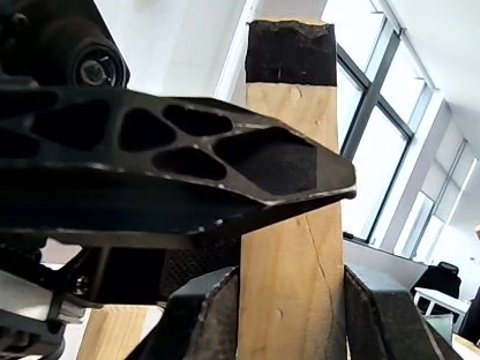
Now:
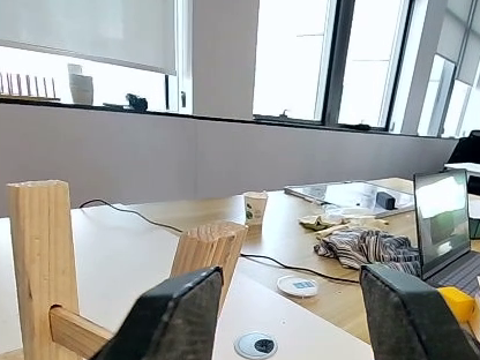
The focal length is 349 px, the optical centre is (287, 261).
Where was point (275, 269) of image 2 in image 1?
out of view
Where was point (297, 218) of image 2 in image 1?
hidden
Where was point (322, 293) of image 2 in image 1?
out of view
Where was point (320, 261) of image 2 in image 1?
out of view
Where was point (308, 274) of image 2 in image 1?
out of view
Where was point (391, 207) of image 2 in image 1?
hidden
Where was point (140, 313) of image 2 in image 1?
on the gripper
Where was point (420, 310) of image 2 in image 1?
on the gripper
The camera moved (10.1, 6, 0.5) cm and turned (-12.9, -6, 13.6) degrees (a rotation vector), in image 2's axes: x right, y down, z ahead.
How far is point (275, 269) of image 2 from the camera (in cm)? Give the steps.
In image 1: out of view, so can't triangulate
Depth ≈ 76.5 cm
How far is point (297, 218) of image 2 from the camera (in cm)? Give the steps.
In image 1: hidden, so can't triangulate
Depth ≈ 119.7 cm
